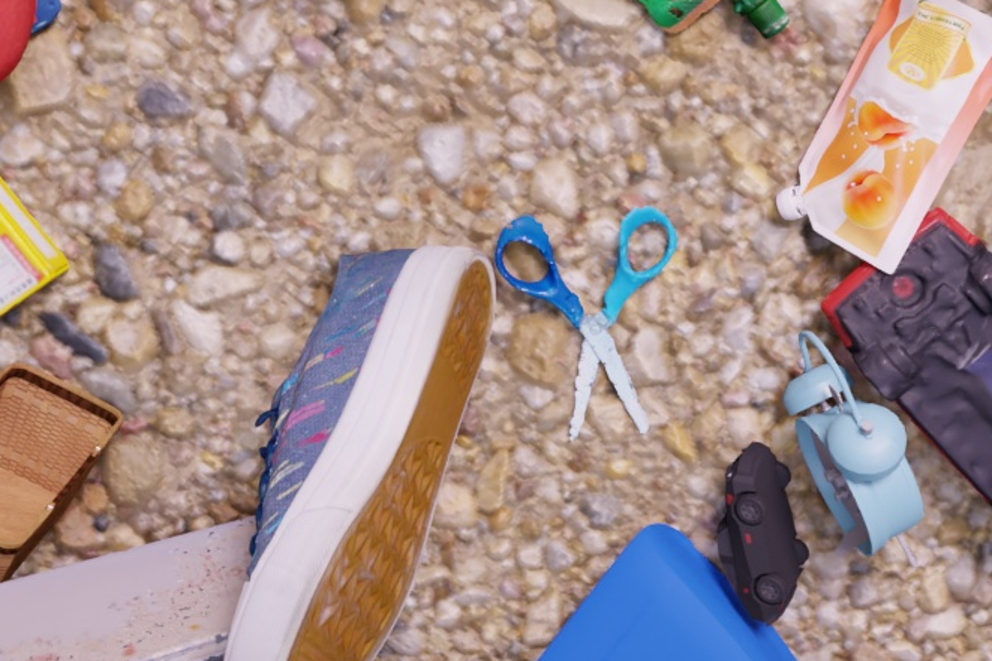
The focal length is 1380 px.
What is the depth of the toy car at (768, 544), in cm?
69.3
